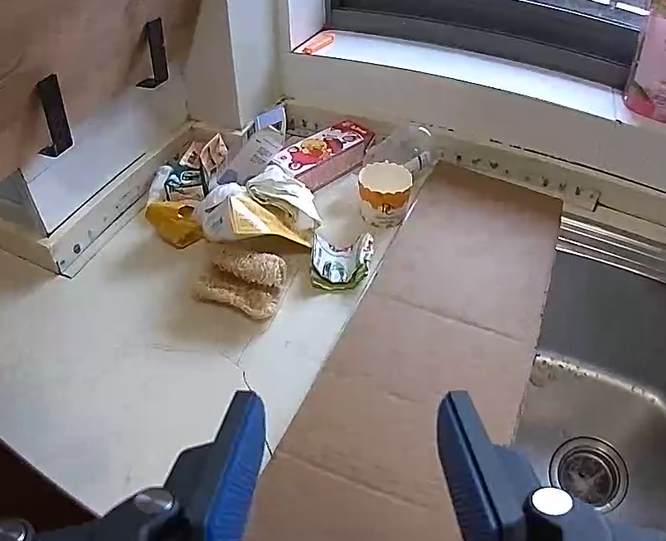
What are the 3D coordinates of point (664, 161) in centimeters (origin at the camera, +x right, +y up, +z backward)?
(39.9, 13.2, -51.0)

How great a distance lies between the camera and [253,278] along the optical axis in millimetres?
443

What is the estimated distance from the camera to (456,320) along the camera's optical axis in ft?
1.444

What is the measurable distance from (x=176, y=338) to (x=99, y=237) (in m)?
0.189

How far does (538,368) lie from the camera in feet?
2.078

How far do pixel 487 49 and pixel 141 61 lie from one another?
1.467ft

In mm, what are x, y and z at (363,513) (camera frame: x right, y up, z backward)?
(20, -166, -321)

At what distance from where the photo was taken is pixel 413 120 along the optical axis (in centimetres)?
63.0

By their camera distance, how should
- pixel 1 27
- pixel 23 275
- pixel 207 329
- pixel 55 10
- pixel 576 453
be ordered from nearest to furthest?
1. pixel 1 27
2. pixel 55 10
3. pixel 207 329
4. pixel 23 275
5. pixel 576 453

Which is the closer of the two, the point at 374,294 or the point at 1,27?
the point at 1,27

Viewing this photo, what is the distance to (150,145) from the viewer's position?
599 mm

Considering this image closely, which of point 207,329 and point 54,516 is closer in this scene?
point 207,329

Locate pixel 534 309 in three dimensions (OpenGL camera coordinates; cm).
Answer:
(18.7, -3.7, -44.6)

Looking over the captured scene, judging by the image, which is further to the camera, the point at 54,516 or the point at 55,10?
the point at 54,516

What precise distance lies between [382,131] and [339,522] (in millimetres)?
489

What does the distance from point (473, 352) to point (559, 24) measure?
48.3 cm

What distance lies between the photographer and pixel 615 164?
543mm

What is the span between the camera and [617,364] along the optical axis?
0.595 m

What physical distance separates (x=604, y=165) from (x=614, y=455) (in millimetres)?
366

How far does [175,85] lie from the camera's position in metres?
0.602

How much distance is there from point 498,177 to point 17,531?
0.619 metres

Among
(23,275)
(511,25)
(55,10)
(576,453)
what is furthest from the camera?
(511,25)

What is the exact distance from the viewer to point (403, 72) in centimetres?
59.3
